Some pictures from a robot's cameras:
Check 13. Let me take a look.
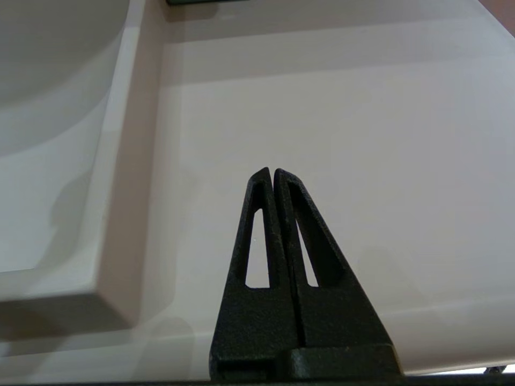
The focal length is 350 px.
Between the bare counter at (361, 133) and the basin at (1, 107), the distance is 39.9 centimetres.
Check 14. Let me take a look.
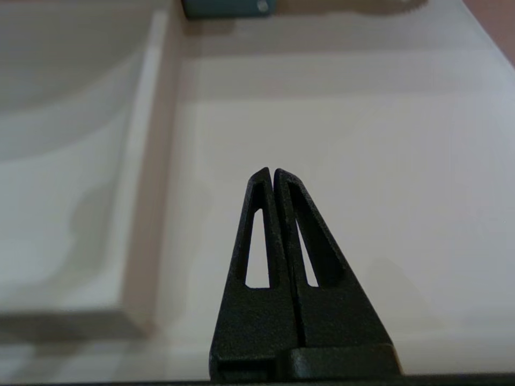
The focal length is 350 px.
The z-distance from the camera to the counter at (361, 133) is 32.8 centimetres.
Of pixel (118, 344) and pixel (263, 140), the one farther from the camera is pixel (263, 140).
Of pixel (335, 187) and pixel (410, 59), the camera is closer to pixel (335, 187).
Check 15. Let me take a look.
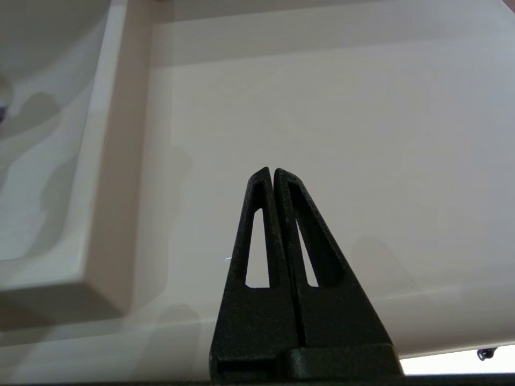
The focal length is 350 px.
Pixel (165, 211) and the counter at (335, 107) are 16.3 centimetres apart.
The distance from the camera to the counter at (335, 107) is 29.1 centimetres.
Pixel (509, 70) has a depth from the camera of 30.5 centimetres.
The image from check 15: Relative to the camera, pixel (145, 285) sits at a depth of 21.6 centimetres.
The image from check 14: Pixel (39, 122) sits 39.7 centimetres from the camera.
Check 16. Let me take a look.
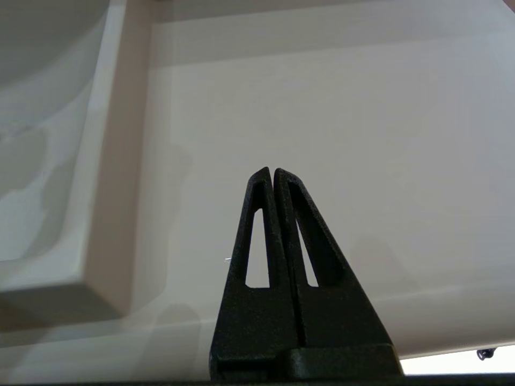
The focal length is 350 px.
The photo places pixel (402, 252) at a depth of 22.2 centimetres.
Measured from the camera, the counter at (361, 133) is 27.4 centimetres away.
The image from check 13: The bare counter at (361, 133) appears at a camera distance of 29.3 centimetres.
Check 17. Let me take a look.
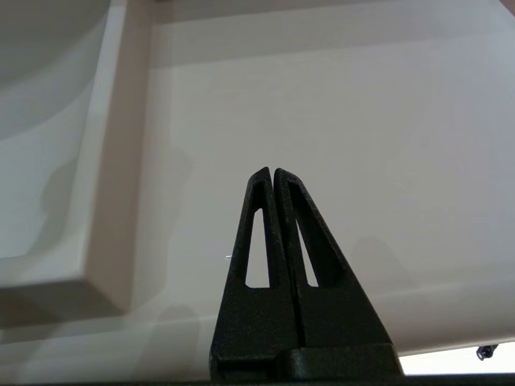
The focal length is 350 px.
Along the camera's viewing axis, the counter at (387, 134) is 27.5 centimetres out.
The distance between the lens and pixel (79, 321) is 20.5 centimetres.
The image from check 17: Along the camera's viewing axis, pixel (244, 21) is 36.6 centimetres out.
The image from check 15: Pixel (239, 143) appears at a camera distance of 27.6 centimetres.
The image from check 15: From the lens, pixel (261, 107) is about 29.5 centimetres away.
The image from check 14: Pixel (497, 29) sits 51.2 centimetres from the camera.
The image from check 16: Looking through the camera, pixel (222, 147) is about 27.4 centimetres away.
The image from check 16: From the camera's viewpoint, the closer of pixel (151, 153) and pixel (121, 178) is pixel (121, 178).
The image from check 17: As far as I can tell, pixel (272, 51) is 33.6 centimetres from the camera.
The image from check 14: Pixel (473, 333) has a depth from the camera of 23.0 centimetres.
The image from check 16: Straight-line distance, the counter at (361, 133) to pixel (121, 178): 18.2 centimetres.
